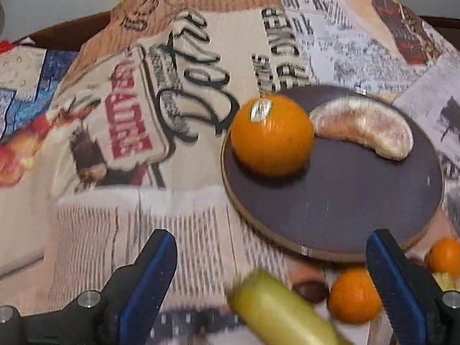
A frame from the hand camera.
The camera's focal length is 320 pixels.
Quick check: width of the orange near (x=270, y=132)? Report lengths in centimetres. Approx. 6.6 cm
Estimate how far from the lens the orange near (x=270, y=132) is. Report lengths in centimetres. Approx. 24.0 cm
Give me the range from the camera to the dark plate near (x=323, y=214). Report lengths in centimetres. Approx. 25.0 cm
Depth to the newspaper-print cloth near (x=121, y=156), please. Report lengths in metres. Approx. 0.266 m
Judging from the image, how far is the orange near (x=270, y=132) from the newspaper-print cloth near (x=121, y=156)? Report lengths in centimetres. Approx. 13.7 cm
